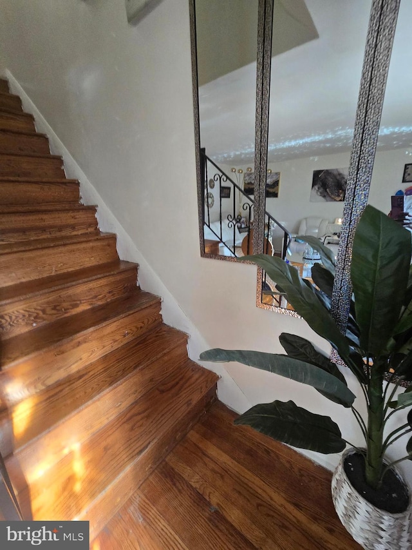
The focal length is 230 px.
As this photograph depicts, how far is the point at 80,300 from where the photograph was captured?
1.41 metres

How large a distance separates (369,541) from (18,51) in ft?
12.2

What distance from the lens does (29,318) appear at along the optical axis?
1.23 m

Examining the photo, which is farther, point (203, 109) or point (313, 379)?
point (203, 109)

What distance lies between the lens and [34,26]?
176cm

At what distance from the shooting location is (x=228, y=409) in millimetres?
1463

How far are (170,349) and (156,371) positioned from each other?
0.48 ft

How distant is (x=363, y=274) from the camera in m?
0.52

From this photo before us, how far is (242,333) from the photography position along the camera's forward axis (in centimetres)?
125

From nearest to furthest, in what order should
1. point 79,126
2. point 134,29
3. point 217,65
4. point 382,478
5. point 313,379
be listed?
point 313,379 < point 382,478 < point 217,65 < point 134,29 < point 79,126

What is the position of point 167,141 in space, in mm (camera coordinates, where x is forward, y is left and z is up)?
(1223, 202, 702)

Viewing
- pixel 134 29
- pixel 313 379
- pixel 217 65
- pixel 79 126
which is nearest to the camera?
pixel 313 379

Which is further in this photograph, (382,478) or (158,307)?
(158,307)

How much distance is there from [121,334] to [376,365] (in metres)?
1.24

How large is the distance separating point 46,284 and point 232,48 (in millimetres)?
1467

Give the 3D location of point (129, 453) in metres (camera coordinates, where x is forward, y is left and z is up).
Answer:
(1.04, 0.34, -0.80)

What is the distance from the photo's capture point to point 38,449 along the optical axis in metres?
0.92

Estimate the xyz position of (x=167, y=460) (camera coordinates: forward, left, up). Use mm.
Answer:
(1183, 195, -942)

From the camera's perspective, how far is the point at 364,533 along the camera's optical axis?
2.53 feet

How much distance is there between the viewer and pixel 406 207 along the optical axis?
70cm

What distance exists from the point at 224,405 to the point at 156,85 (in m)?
1.86

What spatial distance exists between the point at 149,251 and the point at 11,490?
1213mm
